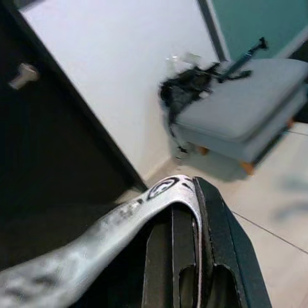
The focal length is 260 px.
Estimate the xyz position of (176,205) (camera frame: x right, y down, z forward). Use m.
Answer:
(0.007, 0.016, 0.080)

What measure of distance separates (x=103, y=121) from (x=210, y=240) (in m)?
1.163

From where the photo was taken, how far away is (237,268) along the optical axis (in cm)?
6.3

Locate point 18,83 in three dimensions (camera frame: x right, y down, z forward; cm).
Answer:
(-54.6, -28.8, 107.3)

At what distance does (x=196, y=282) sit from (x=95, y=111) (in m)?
1.156

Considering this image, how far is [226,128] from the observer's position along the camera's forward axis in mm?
955

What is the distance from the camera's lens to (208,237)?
0.236 feet

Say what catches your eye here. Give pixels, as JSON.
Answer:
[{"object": "white band", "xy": [156, 196]}]

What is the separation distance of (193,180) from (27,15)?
1093 millimetres

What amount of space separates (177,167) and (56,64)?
0.788 m

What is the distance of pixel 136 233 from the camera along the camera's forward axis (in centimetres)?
8.8

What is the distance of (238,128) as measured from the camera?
925 millimetres

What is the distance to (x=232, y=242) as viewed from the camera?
70 millimetres

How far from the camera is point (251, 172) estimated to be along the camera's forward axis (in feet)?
3.812

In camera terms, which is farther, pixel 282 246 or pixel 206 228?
pixel 282 246

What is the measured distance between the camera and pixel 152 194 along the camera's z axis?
100 mm

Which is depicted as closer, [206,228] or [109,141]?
[206,228]
